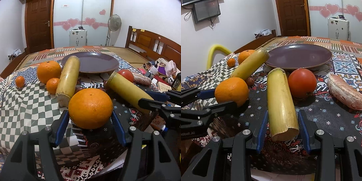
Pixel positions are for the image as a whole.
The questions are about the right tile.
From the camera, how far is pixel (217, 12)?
0.95 meters, roughly.
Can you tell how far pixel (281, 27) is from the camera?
Roughly 2.54 meters from the viewpoint.
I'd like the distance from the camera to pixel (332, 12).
About 1.27 meters from the camera.
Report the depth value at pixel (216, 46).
It's about 1.19 meters away.
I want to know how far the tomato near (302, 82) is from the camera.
I'd say 0.15 meters.
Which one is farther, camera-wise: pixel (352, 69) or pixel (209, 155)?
My answer is pixel (352, 69).
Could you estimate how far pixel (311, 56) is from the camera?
Somewhere near 0.27 meters.
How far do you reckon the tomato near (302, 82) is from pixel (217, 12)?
Roughly 1.55 meters.
